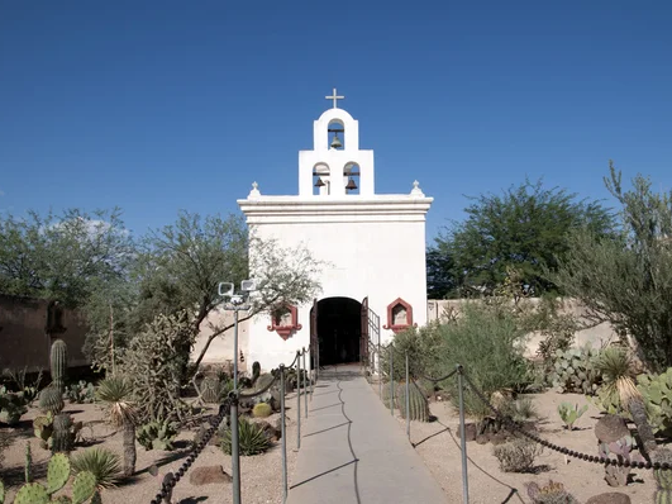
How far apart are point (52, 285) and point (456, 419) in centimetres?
1718

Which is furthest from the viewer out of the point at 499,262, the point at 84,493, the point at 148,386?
the point at 499,262

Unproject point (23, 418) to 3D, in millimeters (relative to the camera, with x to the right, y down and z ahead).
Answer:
(-6899, 3673, 14357)

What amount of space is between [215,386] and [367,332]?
21.6 feet

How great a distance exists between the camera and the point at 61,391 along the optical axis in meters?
16.4

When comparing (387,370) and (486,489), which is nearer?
(486,489)

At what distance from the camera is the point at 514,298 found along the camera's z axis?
891 inches

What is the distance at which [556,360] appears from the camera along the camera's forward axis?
679 inches

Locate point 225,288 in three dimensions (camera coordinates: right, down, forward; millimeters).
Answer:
(-2966, 972, 17471)

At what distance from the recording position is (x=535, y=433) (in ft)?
35.2

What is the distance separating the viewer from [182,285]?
17.1m

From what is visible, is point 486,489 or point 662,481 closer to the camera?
point 662,481

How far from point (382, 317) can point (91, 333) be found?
9.56 m

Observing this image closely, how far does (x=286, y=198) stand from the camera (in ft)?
73.1

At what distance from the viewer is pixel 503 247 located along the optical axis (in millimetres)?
29388

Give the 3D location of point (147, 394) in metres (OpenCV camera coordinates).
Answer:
(-3.39, 2.56, 11.67)

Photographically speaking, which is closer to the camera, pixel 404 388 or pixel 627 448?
pixel 627 448

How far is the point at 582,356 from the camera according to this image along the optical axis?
50.4 feet

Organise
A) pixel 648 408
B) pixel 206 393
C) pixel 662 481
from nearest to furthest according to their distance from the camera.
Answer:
pixel 662 481
pixel 648 408
pixel 206 393

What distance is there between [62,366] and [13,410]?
16.3 feet

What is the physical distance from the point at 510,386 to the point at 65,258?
18354mm

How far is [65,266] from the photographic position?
80.2 ft

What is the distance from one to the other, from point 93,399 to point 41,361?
416 cm
